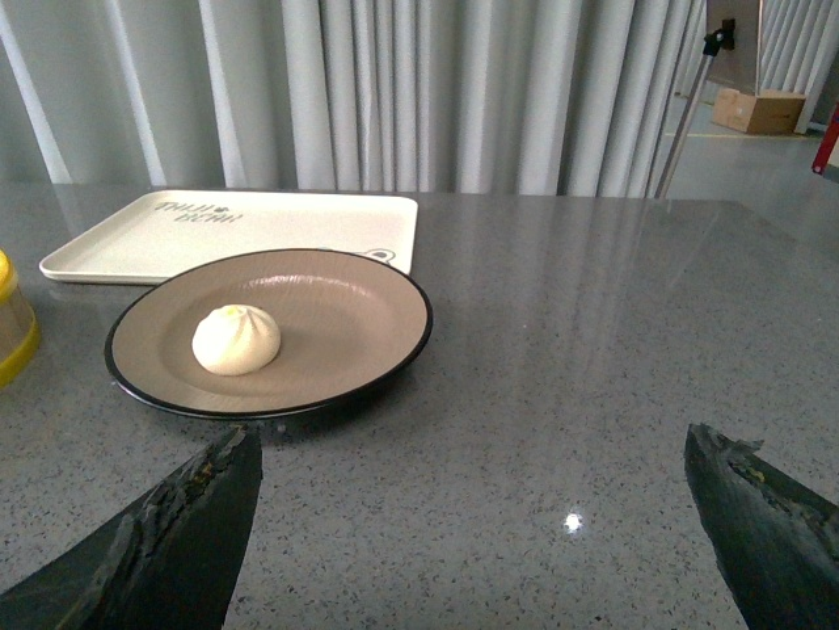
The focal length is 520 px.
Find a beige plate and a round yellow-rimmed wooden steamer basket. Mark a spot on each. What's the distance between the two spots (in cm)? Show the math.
Beige plate: pixel (354, 318), depth ≈ 42.3 cm
Round yellow-rimmed wooden steamer basket: pixel (19, 327), depth ≈ 39.7 cm
Gap across the image ≈ 25.5 cm
Depth gap = 42.3 − 39.7 = 2.6 cm
Straight-line distance = √(gap across the image² + depth gap²) = √(25.5² + 2.6²) = 25.6 cm
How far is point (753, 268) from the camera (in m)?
0.586
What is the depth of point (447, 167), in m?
0.815
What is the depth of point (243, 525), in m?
0.093
